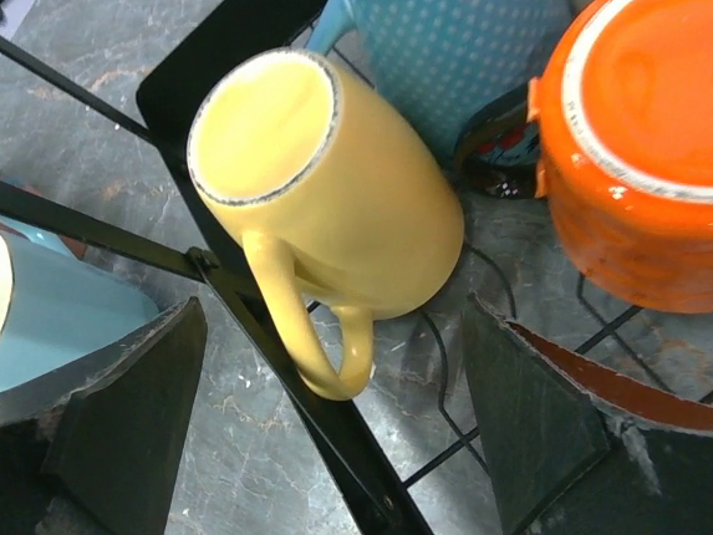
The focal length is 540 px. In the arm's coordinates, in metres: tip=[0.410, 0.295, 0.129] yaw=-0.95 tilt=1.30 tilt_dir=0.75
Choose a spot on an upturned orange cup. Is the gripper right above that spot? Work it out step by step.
Upturned orange cup: at (708, 122)
Where the gripper would land: (440, 371)
Gap right in the picture ≈ 0.098 m
Gap up in the picture ≈ 0.036 m
Picture right, in the arm's axes = (cos(yaw), sin(yaw)) = (cos(-0.95), sin(-0.95)) = (0.582, -0.813)
Picture up, in the arm's axes = (-sin(yaw), cos(yaw)) = (0.813, 0.582)
Move = gap right * picture right + gap up * picture up = 0.098 * (0.582, -0.813) + 0.036 * (0.813, 0.582) = (0.086, -0.059) m
New position = tip + move = (0.410, 0.295) + (0.086, -0.059) = (0.496, 0.236) m
Distance to move = sqrt(0.086^2 + (-0.059)^2) = 0.104 m
Lined up (within 0.02 m)? 0.104 >= 0.02, so no
